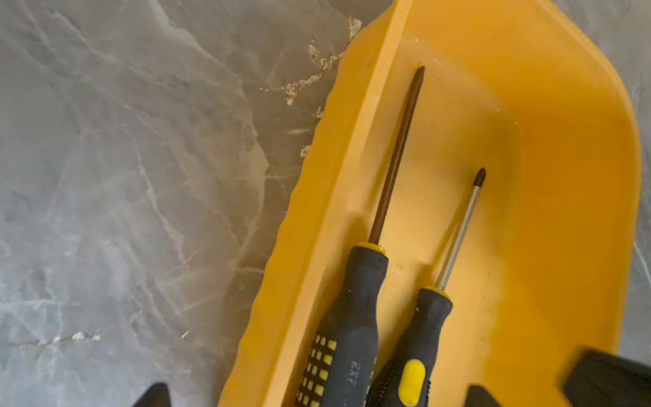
1. distance from camera to the point at column 217, row 18? Give it in millimetres. Just the number.
186
2. How do the point at column 91, row 199 and the point at column 276, row 11 compare, which is closer to the camera?
point at column 91, row 199
3. Depth to the point at column 596, row 216, please. Give it in millimetres. Just the number.
232
4. Which is further off, the point at column 146, row 191 or the point at column 587, row 368?
point at column 146, row 191
5. How far is the point at column 141, row 199 from me, looking through this camera? Give it in millimetres. Just the number.
172
6. How much is the distance from the point at column 91, row 199 to the point at column 276, row 11? Give it in millimetres. Just the number.
114
